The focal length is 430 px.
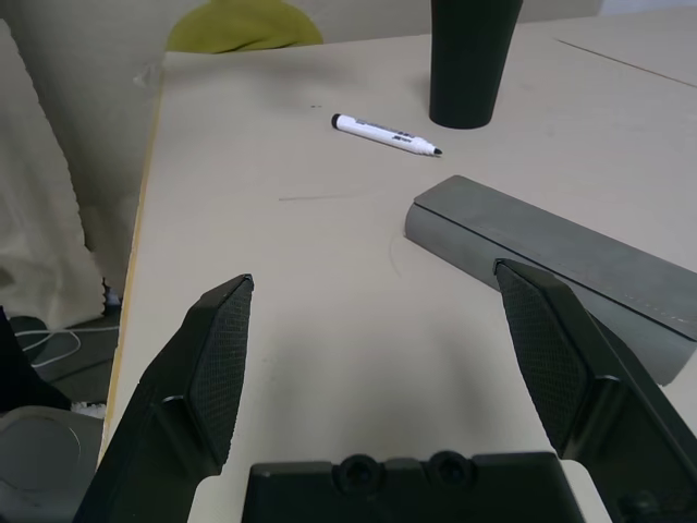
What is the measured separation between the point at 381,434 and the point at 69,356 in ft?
3.664

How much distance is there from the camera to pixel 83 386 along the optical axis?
3.243 feet

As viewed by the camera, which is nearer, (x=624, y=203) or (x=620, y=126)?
(x=624, y=203)

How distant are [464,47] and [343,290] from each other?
0.791 feet

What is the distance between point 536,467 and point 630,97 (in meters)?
0.521

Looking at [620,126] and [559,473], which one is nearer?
[559,473]

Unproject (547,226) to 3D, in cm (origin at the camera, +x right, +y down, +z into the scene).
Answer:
(11.2, -1.9, 23.3)

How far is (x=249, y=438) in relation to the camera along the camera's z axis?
0.182 metres

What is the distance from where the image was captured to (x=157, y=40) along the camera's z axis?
832mm

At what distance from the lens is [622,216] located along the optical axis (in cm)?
29.8

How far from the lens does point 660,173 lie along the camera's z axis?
341mm

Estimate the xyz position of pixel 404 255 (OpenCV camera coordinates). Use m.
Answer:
(0.039, -0.003, 0.271)

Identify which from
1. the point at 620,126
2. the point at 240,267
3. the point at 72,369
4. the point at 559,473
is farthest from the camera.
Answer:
the point at 72,369

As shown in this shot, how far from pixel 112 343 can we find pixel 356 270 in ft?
3.383

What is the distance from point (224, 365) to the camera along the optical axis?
10.0 cm

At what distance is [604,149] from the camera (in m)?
0.371

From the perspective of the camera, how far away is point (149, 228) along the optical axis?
0.287m

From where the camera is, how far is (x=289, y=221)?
296 mm

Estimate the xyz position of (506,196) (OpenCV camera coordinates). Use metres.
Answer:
(0.099, -0.039, 0.257)

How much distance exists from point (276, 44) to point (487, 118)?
1.859ft

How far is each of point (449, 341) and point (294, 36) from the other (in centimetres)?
79.6

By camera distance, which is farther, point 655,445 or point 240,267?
point 240,267

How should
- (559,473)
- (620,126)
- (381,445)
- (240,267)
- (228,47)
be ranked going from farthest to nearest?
1. (228,47)
2. (620,126)
3. (240,267)
4. (381,445)
5. (559,473)
